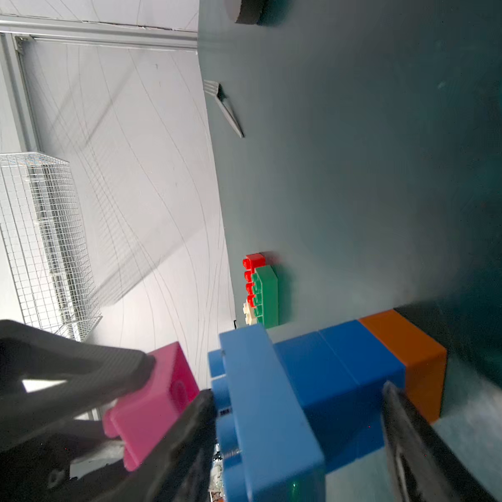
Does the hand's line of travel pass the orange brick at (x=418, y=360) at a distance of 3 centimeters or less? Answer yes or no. No.
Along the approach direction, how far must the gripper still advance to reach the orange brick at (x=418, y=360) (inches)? 0.4 inches along the approach axis.
